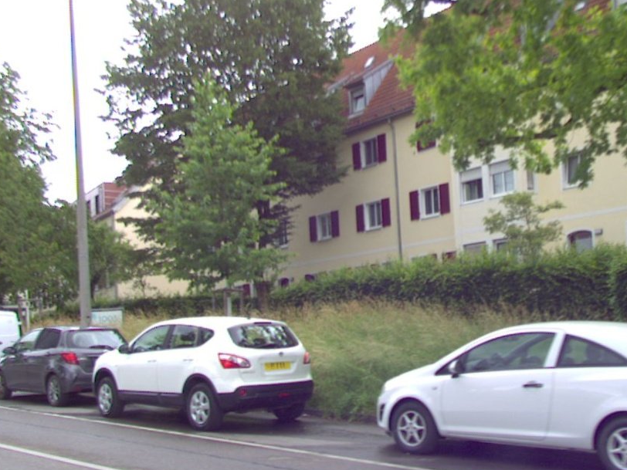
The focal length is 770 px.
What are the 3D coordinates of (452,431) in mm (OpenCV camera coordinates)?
(1508, 2054, 8051)

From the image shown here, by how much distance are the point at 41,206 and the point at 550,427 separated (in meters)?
31.5

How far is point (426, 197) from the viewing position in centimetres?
3403

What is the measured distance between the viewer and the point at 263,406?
10.7m

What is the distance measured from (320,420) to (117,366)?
3.35 m

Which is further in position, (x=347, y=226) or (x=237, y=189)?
(x=347, y=226)

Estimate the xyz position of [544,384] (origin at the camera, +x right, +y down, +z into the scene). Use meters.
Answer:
(2.29, 1.44, 7.38)

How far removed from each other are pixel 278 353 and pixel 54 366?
5586 millimetres

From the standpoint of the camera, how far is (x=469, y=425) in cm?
794

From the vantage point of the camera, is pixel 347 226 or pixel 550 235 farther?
pixel 347 226

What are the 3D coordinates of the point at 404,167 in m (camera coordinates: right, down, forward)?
(4.11, -2.90, 34.53)

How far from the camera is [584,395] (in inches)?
279

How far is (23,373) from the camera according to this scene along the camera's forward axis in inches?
611

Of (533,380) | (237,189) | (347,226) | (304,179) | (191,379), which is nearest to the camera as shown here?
(533,380)

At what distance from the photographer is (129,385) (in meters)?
12.1

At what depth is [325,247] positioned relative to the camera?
38.7m

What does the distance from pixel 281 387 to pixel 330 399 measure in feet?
5.57

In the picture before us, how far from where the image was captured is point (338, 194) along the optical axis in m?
38.1

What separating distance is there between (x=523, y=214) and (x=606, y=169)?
5217 mm

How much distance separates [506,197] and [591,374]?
17428mm

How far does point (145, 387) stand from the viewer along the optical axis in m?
11.8

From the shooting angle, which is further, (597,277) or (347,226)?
(347,226)

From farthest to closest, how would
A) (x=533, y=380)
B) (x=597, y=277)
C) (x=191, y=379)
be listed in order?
(x=597, y=277), (x=191, y=379), (x=533, y=380)
